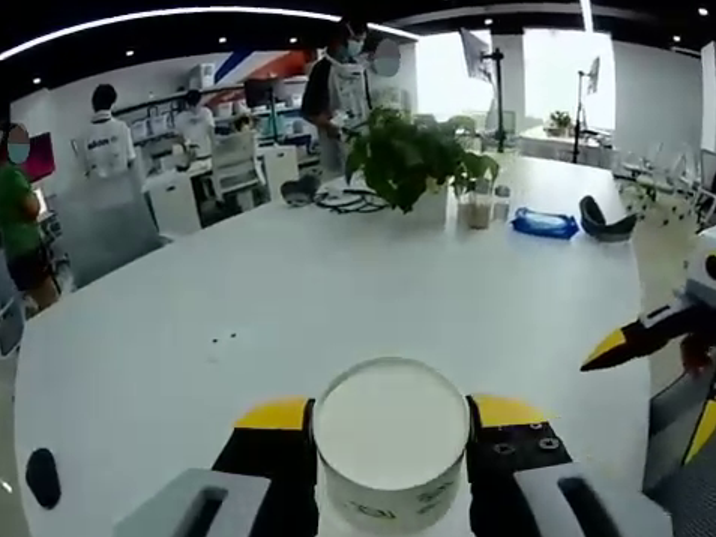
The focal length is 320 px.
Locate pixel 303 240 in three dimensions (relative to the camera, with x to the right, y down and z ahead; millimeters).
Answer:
(-140, -71, 811)

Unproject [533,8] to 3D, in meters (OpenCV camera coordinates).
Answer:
(2.520, -3.854, 2.953)

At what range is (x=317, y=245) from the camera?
78.0 cm

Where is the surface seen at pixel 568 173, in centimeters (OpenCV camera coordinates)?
(103.6, -46.4, 127.2)

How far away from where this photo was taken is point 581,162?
2.545 meters

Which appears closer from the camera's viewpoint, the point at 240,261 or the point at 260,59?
the point at 240,261

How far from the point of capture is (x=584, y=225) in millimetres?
672

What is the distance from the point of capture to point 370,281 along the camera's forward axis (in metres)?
0.605

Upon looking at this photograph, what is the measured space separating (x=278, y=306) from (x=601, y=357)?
1.624 ft

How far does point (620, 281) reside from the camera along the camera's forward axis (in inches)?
18.88

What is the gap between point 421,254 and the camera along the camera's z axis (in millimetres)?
681

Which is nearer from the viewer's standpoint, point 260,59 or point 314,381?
point 314,381

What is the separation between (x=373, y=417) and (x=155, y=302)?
686 millimetres

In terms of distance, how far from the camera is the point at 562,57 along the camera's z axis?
11.537 feet

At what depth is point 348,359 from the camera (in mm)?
429

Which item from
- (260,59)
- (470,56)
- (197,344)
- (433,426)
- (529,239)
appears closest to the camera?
(433,426)

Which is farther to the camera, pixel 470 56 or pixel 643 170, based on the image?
pixel 643 170

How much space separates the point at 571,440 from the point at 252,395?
38.9cm

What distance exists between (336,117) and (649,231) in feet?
10.619

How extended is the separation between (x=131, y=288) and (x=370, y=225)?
67.1cm

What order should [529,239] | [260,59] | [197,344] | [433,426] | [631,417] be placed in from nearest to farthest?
[433,426]
[631,417]
[197,344]
[529,239]
[260,59]

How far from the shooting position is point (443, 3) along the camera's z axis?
366.0cm

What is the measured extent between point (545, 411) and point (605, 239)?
564 millimetres
